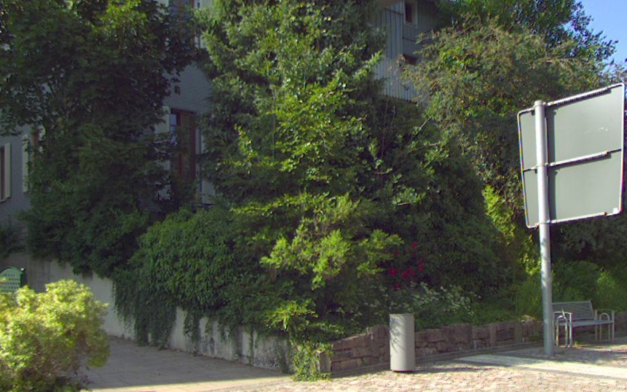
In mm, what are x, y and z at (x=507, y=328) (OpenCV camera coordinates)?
(3448, 2264, 12890)

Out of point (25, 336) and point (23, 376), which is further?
point (23, 376)

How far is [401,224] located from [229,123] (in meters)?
3.90

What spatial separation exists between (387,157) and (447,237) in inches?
75.0

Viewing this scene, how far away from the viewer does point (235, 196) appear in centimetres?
1331

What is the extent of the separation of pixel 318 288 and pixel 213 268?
66.1 inches

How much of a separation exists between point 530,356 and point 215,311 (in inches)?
199

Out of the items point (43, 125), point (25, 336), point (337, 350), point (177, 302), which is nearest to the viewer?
point (25, 336)

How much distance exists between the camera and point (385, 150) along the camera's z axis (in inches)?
576

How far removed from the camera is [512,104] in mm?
19083

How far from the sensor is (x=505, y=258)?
16056mm

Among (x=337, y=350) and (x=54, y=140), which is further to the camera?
(x=54, y=140)

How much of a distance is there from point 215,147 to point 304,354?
551 cm

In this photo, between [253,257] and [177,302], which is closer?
[253,257]

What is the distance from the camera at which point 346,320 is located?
1093 cm

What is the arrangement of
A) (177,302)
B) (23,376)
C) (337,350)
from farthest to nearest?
(177,302), (337,350), (23,376)

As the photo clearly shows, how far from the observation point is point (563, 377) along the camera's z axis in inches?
369

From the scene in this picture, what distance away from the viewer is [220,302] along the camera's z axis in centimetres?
1142

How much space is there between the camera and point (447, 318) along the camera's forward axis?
12.3 metres

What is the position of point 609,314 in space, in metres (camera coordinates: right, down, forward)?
(6.21, 2.41, 15.41)

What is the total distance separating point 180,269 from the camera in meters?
11.6

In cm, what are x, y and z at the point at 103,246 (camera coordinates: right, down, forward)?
(-404, 93, 1367)

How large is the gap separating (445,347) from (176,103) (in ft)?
36.1
